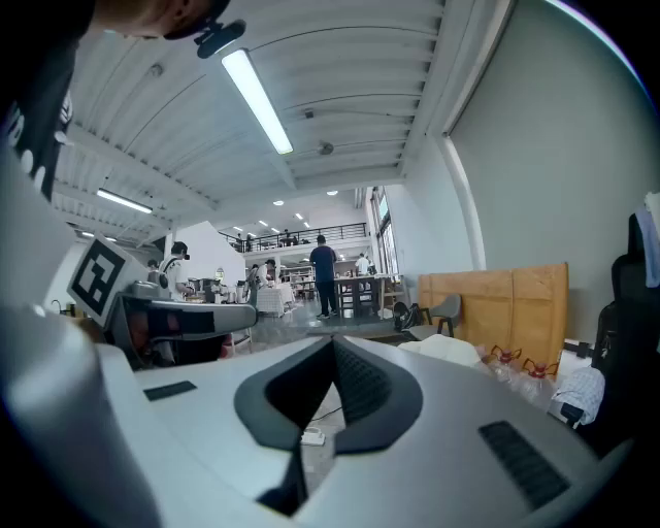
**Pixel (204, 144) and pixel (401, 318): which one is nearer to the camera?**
pixel (204, 144)

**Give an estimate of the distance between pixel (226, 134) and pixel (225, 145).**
0.20 m

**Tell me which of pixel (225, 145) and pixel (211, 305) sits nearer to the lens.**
pixel (211, 305)

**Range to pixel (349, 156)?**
2.19 m

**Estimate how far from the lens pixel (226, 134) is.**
1.40 m

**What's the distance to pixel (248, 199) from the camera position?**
2.75 m

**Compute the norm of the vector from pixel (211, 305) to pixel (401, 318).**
2.59 m

